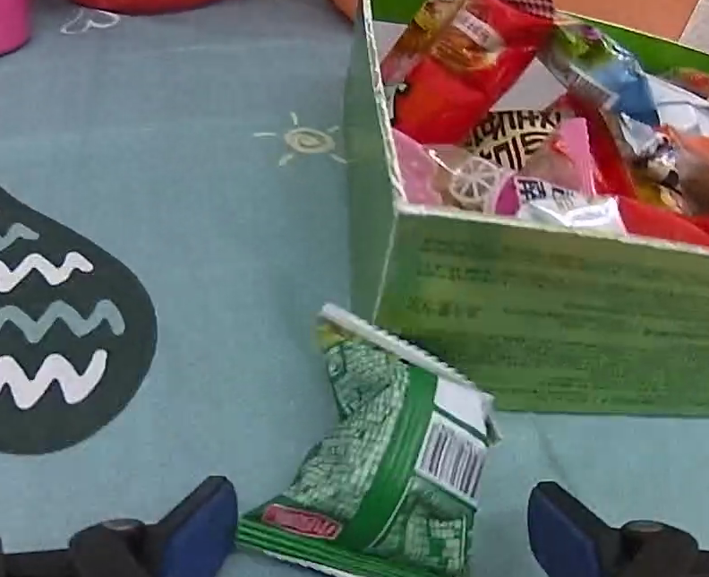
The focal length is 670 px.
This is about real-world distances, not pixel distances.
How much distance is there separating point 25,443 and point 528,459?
0.458 feet

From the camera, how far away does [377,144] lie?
18.0 cm

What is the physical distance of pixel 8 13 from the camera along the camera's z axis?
34.2 centimetres

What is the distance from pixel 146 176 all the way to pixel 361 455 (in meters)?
0.17

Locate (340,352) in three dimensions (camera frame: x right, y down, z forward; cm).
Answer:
(-0.3, 1.6, 16.4)

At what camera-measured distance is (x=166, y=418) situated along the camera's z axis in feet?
0.57

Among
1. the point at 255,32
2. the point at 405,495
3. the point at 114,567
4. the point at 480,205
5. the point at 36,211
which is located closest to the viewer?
the point at 114,567

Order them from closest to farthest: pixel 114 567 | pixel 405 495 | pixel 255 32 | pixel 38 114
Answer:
1. pixel 114 567
2. pixel 405 495
3. pixel 38 114
4. pixel 255 32

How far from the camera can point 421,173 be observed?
0.19 meters

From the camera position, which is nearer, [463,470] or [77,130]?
[463,470]

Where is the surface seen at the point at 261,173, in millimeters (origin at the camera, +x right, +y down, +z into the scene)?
(-39, -48, 273)

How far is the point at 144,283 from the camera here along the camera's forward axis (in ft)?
0.70

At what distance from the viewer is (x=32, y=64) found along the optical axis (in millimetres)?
342

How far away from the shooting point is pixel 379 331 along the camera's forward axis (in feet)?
0.53

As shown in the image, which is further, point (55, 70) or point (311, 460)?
point (55, 70)

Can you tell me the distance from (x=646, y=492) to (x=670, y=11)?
0.38 meters

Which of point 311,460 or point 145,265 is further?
point 145,265

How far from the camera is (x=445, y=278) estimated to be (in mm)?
155

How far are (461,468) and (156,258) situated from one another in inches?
5.15

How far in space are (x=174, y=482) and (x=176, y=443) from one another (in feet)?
0.04

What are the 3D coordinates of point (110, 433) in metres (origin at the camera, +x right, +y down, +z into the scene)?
(-0.066, 0.038, 0.167)

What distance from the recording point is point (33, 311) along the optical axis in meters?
0.20

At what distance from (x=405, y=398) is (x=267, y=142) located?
176 millimetres
